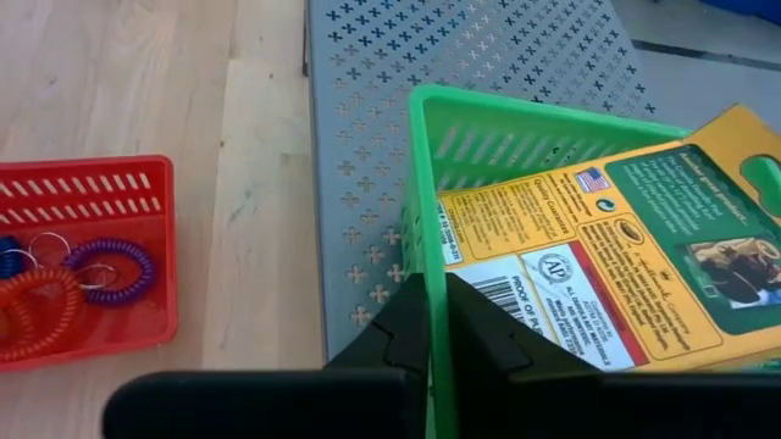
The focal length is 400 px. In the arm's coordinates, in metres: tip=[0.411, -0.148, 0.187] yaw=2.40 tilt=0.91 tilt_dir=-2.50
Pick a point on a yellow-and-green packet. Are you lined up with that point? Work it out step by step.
Yellow-and-green packet: at (622, 287)
Where the gripper would land, going straight down: (430, 288)
Gap right in the image ≈ 0.055 m
Gap up in the image ≈ 0.002 m
Image right, in the arm's axes = (cos(yaw), sin(yaw)) = (cos(2.40), sin(2.40)) = (-0.737, 0.675)
Image up, in the arm's axes = (-sin(yaw), cos(yaw)) = (-0.675, -0.737)
Move = gap right × image right + gap up × image up = 0.055 × (-0.737, 0.675) + 0.002 × (-0.675, -0.737) = (-0.042, 0.036) m
Goal = tip + move = (0.411, -0.148) + (-0.042, 0.036) = (0.369, -0.112) m
Length of the move = √((-0.042)² + 0.036²) = 0.055 m
Lined up (within 0.02 m)? 0.055 ≥ 0.02, so no
